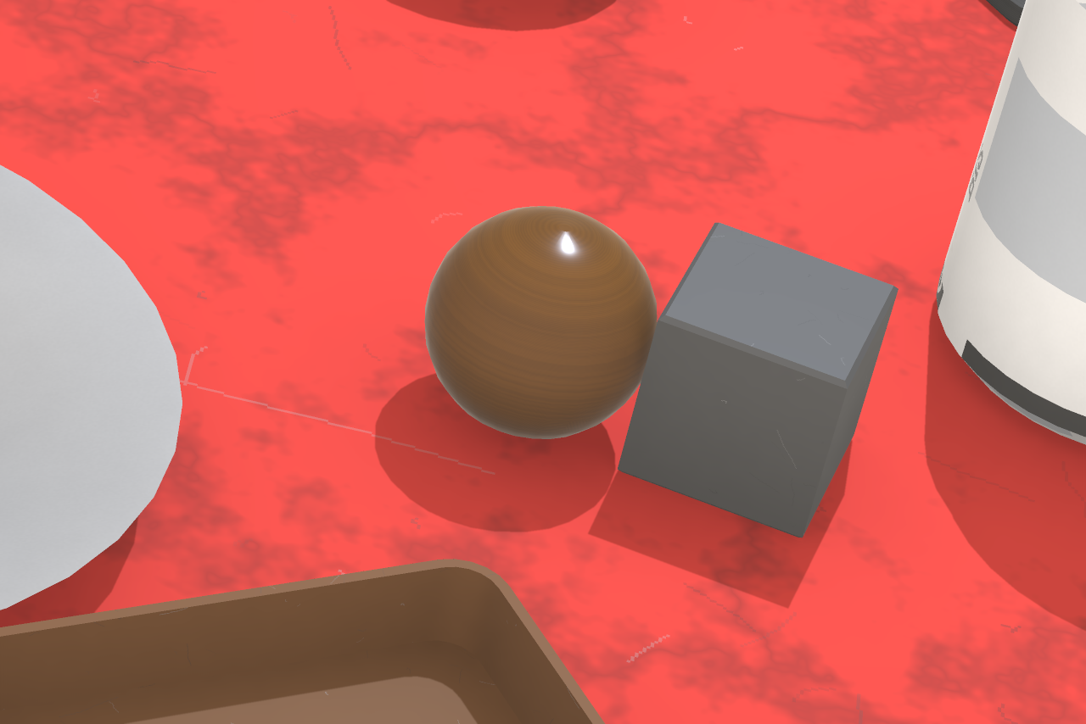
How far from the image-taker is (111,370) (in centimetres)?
103.7

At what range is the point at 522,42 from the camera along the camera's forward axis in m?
1.20

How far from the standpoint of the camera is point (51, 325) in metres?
1.05

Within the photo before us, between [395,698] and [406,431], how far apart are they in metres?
0.09

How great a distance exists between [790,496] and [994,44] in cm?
22.7

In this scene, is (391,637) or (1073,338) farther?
(1073,338)

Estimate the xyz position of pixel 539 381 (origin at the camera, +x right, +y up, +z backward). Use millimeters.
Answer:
(-1, -4, -1042)

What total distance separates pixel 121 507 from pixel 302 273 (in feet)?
0.40

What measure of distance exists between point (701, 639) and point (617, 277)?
0.08 metres

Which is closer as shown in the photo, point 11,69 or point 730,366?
point 730,366

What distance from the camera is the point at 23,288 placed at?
105.8cm

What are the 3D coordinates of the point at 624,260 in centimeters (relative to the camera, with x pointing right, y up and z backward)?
(1.7, 2.2, -105.2)

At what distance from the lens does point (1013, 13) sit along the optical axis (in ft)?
4.11

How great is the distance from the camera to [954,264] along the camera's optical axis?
1.12 metres

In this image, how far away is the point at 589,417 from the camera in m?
1.05

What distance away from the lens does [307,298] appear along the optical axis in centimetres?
109.7
